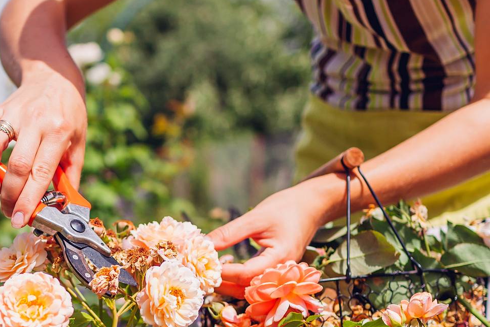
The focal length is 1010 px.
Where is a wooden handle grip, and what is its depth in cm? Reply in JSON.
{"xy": [340, 163], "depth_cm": 90.2}
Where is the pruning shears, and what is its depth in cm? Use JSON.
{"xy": [65, 222], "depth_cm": 84.2}
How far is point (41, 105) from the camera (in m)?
0.905
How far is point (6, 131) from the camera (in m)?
0.864
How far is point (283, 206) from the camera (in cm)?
86.1
